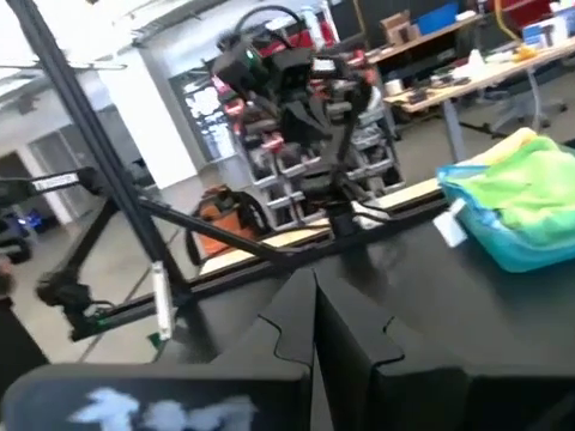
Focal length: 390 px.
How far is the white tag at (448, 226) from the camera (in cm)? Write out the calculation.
Actual size ≈ 5.4 cm
Endpoints: (440, 214), (459, 243)
Apparent size = sqrt((459 - 440)^2 + (243 - 214)^2) = 35 px
Depth = focal length * actual size / apparent size = 390 * 5.4 / 35 = 60.2 cm
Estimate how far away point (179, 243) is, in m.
4.083
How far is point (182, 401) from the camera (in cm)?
3.5
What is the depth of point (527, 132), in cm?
62.7
